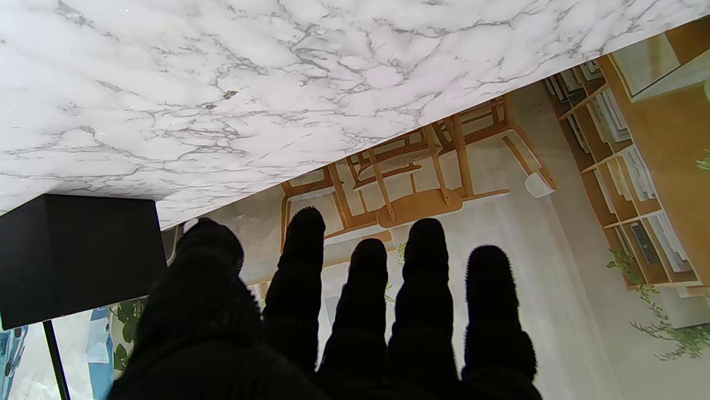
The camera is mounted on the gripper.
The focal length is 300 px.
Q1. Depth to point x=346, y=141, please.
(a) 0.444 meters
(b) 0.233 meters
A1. (a) 0.444 meters

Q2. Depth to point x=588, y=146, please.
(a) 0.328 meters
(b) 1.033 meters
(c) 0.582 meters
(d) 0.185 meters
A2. (c) 0.582 meters

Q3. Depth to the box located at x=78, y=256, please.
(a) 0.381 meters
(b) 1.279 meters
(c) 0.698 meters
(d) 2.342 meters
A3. (a) 0.381 meters

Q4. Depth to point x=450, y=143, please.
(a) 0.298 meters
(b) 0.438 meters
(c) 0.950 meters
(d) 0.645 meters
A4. (d) 0.645 meters

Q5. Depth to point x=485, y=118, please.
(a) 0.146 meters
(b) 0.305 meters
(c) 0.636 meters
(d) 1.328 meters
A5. (c) 0.636 meters

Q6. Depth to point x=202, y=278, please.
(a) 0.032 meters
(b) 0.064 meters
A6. (b) 0.064 meters

